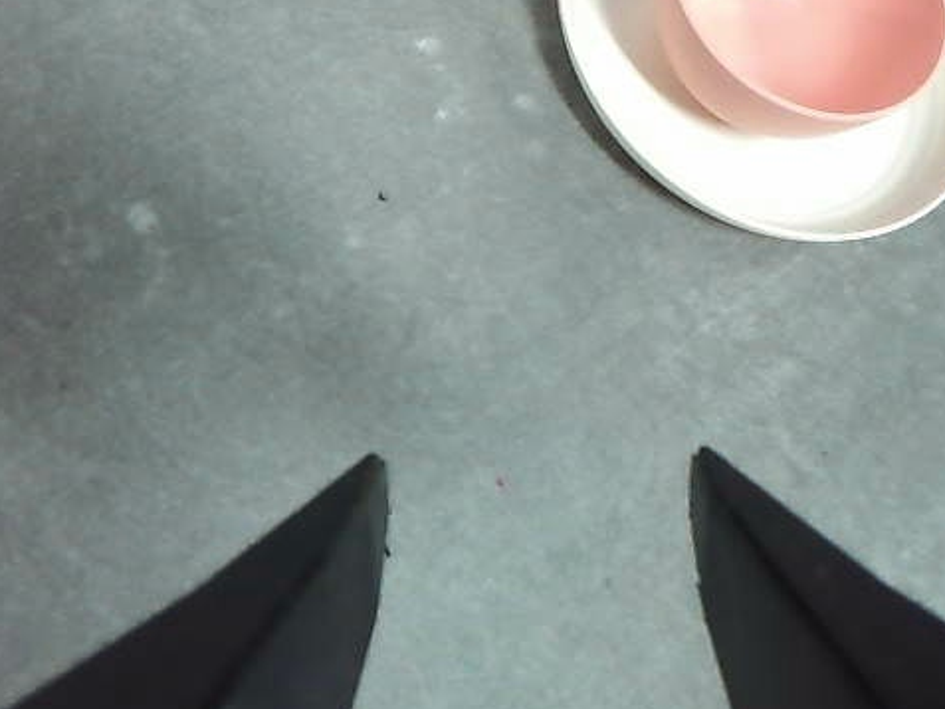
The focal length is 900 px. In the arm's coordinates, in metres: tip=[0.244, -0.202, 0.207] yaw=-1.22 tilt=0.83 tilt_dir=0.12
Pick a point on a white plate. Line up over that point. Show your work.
White plate: pixel (854, 183)
Where the gripper would land: (405, 597)
Error right in the image ≈ 0.185 m
Error up in the image ≈ 0.175 m
Image right, in the arm's axes = (cos(yaw), sin(yaw)) = (cos(-1.22), sin(-1.22)) = (0.344, -0.939)
Image up, in the arm's axes = (-sin(yaw), cos(yaw)) = (0.939, 0.344)
Move = error right × image right + error up × image up = 0.185 × (0.344, -0.939) + 0.175 × (0.939, 0.344) = (0.228, -0.114) m
Target = tip + move = (0.244, -0.202) + (0.228, -0.114) = (0.472, -0.316) m
Length of the move = √(0.228² + (-0.114)²) = 0.255 m
Already lined up (within 0.02 m)? 0.255 ≥ 0.02, so no
